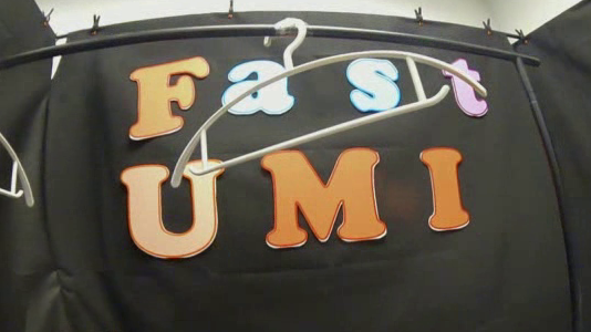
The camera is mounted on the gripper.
From the camera, how far is pixel (x=72, y=2)? Roughly is fine. 1738 mm
distance from camera to pixel (x=148, y=277)? Roughly is fine. 944 mm
Where along the depth axis is pixel (x=495, y=41), counting from the camera? Roughly is fine. 1317 mm
Depth reading at pixel (x=463, y=166)? Roughly is fine. 1087 mm
Figure out the depth difference between pixel (x=531, y=143) and the closer pixel (x=447, y=259)
Roughly is fine. 151 mm
